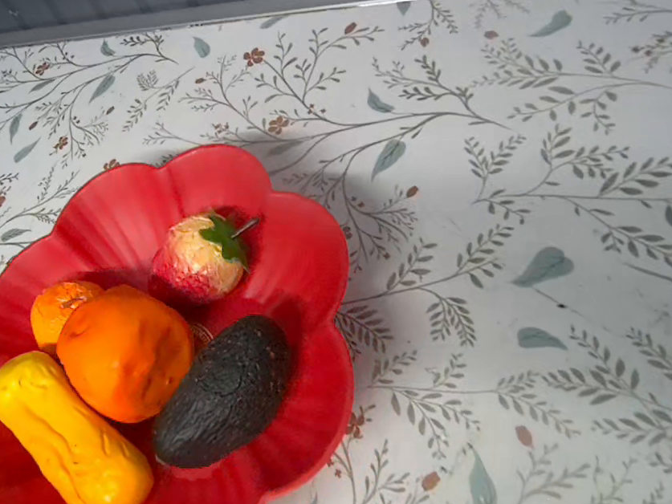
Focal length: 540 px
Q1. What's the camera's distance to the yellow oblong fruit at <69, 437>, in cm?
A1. 29.7cm.

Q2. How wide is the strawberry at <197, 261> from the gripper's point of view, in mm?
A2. 52mm.

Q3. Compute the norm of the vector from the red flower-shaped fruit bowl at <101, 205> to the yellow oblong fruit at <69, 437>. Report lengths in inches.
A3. 6.0in.

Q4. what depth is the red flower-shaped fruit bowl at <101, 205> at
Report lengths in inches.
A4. 14.8in.

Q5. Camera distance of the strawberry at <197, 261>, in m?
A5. 0.322m.

